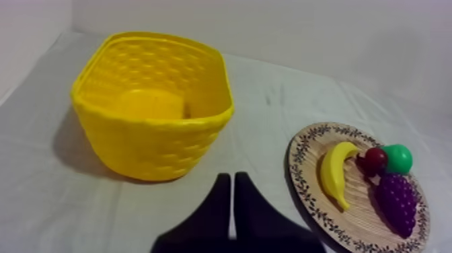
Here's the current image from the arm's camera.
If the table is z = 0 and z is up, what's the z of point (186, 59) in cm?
7.6 cm
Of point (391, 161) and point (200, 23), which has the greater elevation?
point (200, 23)
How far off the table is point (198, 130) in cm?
10.3 cm
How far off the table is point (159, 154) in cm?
6.5 cm
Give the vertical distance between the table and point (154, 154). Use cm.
6.5 cm
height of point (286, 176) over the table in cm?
0.0 cm
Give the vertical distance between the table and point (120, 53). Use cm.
8.0 cm
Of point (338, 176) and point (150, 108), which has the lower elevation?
point (150, 108)
